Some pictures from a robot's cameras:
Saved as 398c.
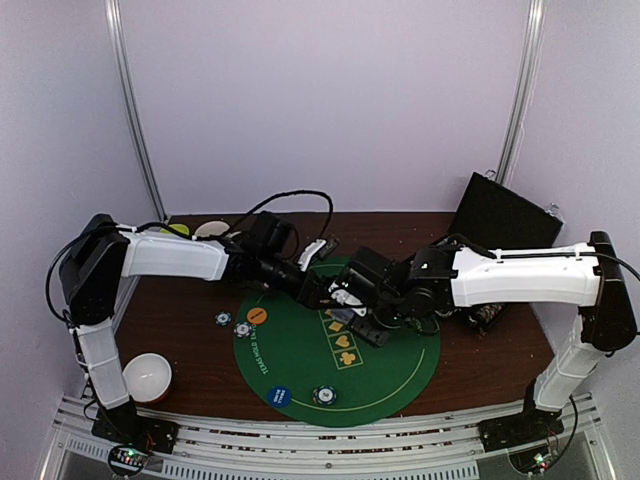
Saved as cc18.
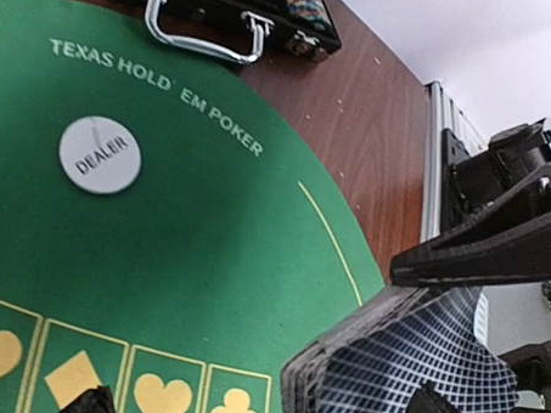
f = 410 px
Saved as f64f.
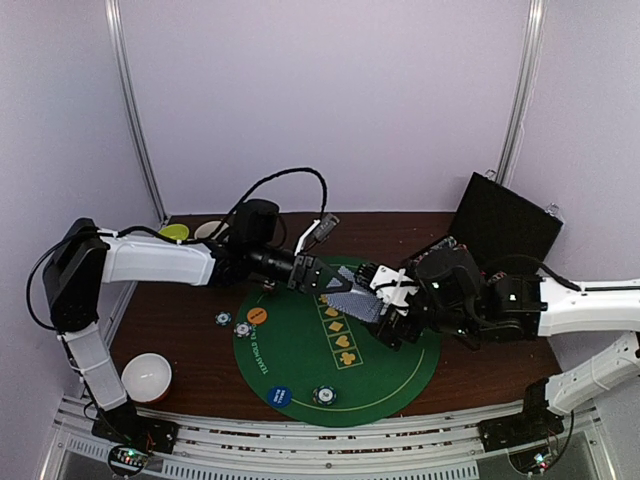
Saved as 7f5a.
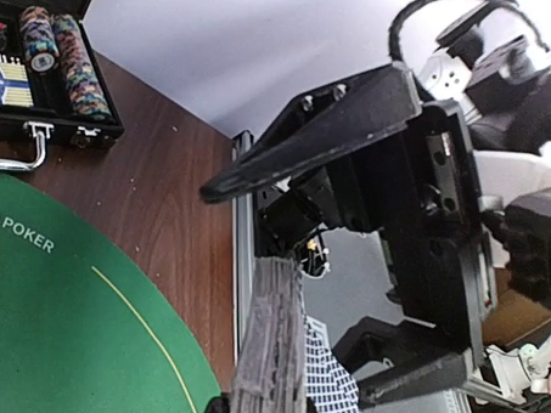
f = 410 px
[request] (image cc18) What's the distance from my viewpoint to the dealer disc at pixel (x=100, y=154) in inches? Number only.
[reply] 8.3
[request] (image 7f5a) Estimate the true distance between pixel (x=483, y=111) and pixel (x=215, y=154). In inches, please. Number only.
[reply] 16.2
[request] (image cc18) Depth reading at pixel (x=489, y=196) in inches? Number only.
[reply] 17.7
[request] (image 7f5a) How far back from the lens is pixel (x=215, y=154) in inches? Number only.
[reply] 23.1
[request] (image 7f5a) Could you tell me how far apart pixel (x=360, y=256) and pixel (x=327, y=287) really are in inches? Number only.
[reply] 6.6
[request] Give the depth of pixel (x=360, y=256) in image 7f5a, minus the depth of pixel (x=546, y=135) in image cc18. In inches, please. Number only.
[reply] 14.2
